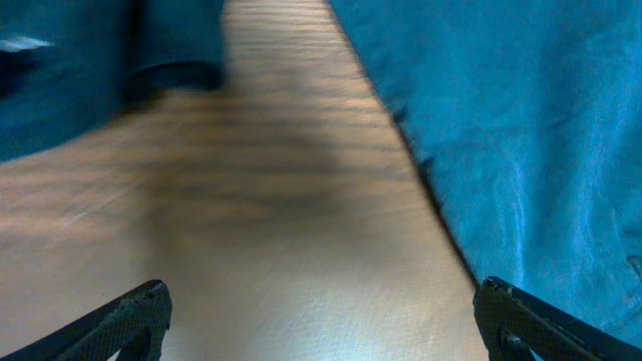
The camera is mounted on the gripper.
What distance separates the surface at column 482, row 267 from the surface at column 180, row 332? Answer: 6.1 inches
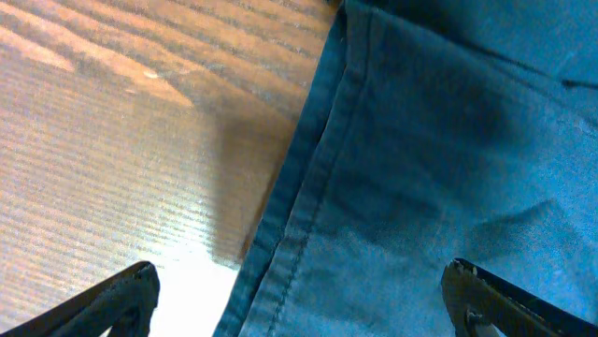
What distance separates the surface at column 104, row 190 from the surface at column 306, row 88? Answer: 4.4 inches
